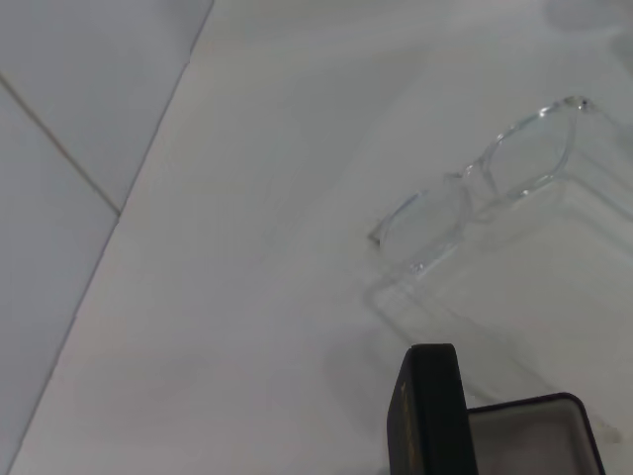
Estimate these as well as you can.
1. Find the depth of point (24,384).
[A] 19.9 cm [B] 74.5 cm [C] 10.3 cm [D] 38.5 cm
[D]
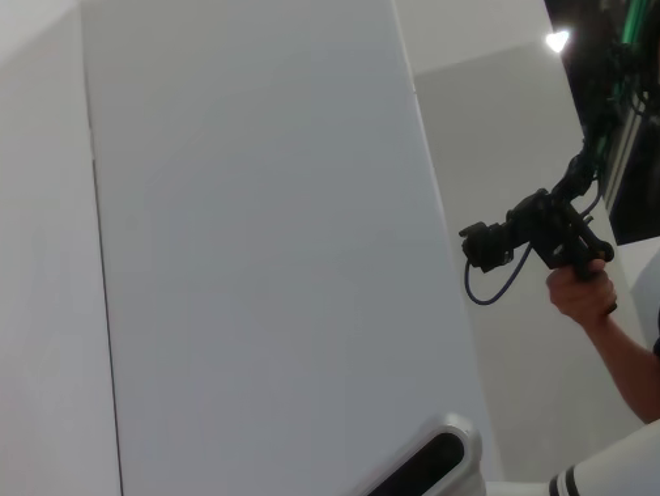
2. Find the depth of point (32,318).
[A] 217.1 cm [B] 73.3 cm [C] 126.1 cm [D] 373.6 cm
[B]
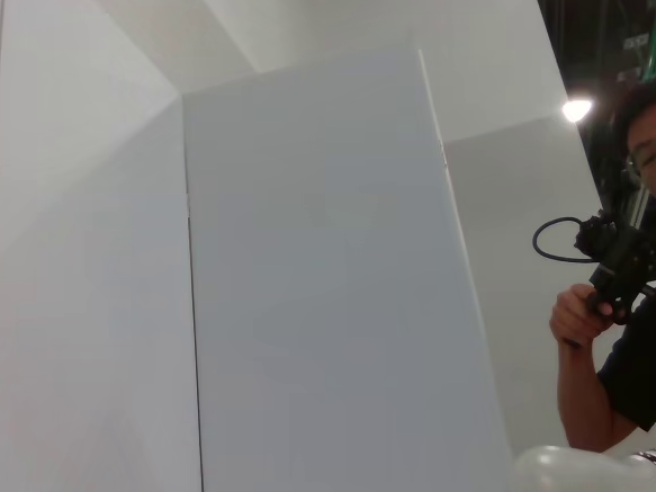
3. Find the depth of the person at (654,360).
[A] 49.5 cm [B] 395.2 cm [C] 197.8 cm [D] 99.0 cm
[D]
